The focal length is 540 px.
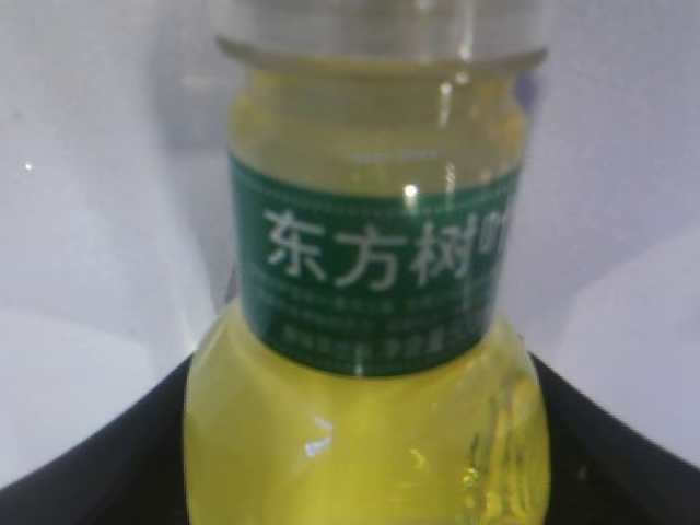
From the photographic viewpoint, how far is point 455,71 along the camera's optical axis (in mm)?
100

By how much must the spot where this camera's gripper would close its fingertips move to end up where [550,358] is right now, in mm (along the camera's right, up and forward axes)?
(51, 1, 24)

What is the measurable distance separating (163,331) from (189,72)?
6.2cm

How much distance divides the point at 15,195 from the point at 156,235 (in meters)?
0.027

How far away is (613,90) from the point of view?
0.106 meters

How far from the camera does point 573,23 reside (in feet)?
0.322

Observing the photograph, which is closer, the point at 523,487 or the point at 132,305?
the point at 523,487

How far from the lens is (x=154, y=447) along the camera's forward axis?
0.082m

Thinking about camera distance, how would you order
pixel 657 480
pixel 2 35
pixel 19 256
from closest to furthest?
pixel 657 480 < pixel 2 35 < pixel 19 256

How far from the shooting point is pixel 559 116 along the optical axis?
10.8 centimetres

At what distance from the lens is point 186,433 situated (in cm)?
8.8

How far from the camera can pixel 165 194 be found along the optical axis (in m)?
0.109

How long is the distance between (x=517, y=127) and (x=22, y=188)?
9.8 centimetres

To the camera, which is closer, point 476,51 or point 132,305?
point 476,51

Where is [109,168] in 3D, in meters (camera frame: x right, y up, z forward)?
(-0.047, 0.015, 0.105)

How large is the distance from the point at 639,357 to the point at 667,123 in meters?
0.068

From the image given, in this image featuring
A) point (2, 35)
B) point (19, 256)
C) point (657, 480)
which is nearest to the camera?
point (657, 480)

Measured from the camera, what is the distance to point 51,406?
5.41 inches

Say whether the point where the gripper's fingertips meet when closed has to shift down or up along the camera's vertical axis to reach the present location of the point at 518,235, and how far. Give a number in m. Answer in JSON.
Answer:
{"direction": "up", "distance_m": 0.034}

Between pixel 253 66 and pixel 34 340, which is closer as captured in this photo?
pixel 253 66

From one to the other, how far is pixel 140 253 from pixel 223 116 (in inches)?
1.43

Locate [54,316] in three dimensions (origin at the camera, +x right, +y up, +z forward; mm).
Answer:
(-67, -16, 123)

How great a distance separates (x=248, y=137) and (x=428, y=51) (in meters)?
0.036

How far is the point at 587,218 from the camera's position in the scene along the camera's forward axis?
12.1cm

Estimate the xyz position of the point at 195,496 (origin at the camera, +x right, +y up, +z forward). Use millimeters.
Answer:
(-23, -37, 81)

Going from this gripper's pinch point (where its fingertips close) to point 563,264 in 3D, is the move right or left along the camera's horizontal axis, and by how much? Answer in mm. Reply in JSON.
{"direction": "right", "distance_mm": 48}

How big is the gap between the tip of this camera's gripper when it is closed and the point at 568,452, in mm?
48
